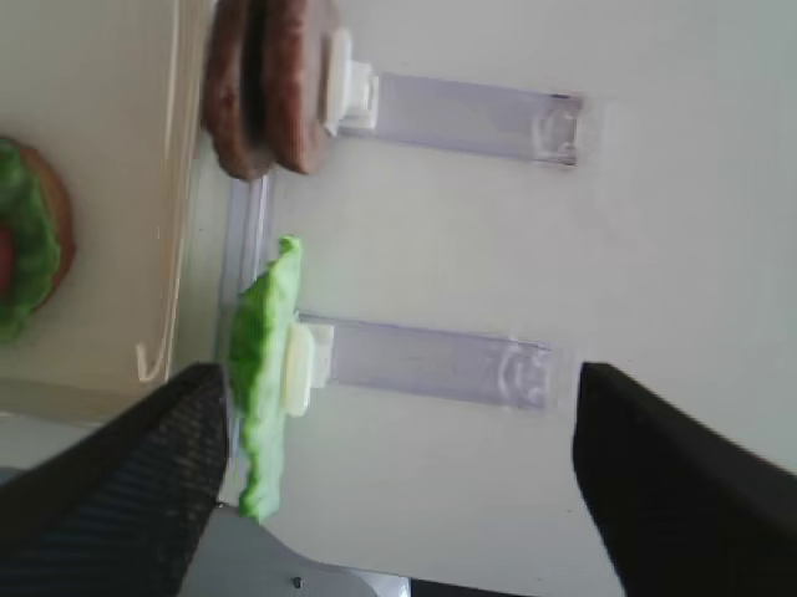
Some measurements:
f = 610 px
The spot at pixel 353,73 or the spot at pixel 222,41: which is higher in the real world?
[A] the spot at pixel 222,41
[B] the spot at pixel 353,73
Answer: A
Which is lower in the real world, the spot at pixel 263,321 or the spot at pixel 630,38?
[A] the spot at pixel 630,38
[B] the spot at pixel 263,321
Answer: A
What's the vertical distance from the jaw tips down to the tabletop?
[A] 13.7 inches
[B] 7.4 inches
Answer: B
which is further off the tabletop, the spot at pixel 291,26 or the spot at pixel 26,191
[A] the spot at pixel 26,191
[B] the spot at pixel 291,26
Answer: B
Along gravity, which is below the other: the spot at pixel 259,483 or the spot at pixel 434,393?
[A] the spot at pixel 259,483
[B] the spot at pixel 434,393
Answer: B
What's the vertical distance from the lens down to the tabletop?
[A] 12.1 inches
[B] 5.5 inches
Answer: A
